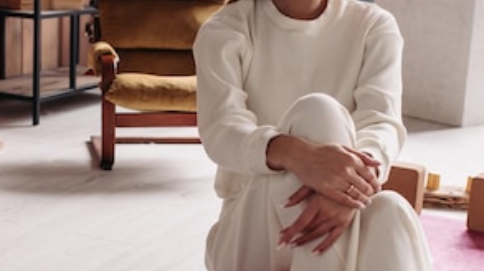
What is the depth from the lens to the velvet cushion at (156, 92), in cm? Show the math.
Edge pixels: (107, 91), (196, 95)
Physical size across the line of sight ≈ 28.9 cm
Size in pixels = √((196 - 107)² + (95 - 91)²) = 89 px
Focal length ≈ 1020 px
Depth = focal length × physical size / size in pixels = 1020 × 28.9 / 89 = 331.2 cm
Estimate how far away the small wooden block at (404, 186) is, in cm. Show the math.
Edge pixels: (418, 166), (418, 214)
Physical size across the line of sight ≈ 13.3 cm
Size in pixels = 214 - 166 = 48 px
Depth = focal length × physical size / size in pixels = 1020 × 13.3 / 48 = 282.6 cm
